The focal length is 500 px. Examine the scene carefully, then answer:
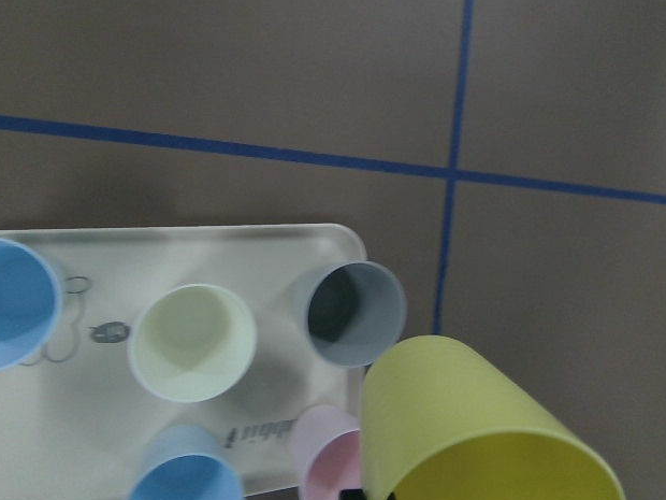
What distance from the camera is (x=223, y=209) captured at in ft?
1.39

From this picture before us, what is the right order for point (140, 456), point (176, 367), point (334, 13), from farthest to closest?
point (334, 13), point (140, 456), point (176, 367)

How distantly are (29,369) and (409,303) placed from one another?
0.34 meters

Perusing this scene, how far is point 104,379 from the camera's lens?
0.39m

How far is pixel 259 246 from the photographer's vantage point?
43.6 cm

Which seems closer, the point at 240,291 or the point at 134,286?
the point at 134,286

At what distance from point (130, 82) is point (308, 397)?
0.31 metres

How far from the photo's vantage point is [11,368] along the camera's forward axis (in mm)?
366

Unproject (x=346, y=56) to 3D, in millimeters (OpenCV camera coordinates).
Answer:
(12, -178, 460)

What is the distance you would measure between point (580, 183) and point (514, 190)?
0.10m

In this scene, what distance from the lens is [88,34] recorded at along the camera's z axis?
14.72 inches

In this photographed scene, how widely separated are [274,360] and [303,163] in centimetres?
17.9

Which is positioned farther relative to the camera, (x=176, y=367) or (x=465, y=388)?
(x=176, y=367)

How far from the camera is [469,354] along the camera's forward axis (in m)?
0.20

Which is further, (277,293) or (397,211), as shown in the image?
(397,211)

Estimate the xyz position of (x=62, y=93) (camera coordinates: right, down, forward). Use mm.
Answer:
(-201, -117, 370)

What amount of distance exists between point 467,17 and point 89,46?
35.8 centimetres

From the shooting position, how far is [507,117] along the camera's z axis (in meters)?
0.54

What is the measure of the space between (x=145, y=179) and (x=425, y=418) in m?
0.32

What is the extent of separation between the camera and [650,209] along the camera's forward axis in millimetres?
642

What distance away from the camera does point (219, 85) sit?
16.37 inches

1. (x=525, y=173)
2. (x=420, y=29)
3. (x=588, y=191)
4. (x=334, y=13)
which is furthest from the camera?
(x=588, y=191)

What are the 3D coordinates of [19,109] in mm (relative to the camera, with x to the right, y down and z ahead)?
(-227, -102, 360)
